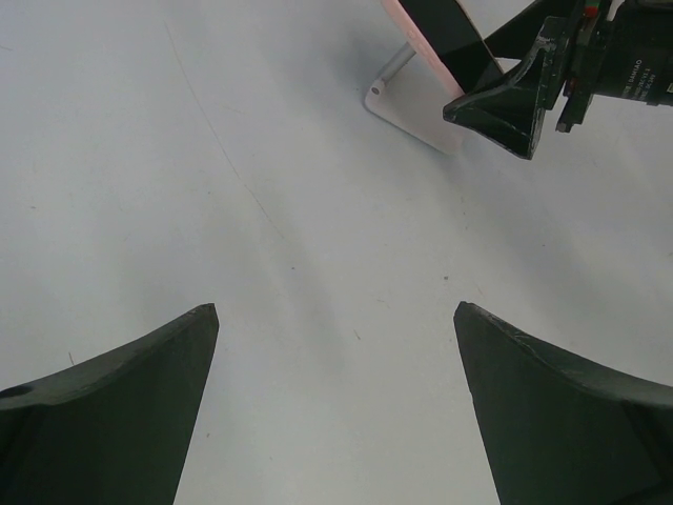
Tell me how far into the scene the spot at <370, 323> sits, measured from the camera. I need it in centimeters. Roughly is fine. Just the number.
38

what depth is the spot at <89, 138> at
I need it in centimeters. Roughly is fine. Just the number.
38

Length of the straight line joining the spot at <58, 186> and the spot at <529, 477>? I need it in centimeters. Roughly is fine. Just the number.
42

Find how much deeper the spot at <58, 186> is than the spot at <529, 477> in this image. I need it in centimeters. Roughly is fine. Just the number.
27

